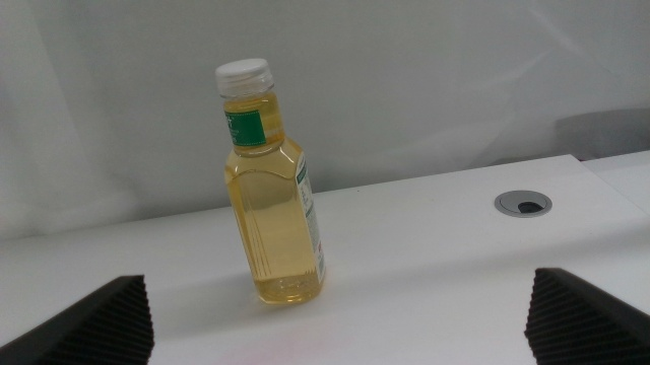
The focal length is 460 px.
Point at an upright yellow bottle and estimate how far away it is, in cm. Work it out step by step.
Location: (271, 193)
Endpoints: (227, 189), (308, 174)
Span in pixels = sqrt((308 - 227)^2 + (189 - 174)^2) = 82 px
True span: about 6.4 cm
Distance = focal length * true span / span in pixels = 460 * 6.4 / 82 = 35.9 cm
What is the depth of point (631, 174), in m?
0.521
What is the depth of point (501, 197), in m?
0.507
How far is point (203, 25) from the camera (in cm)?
50.4
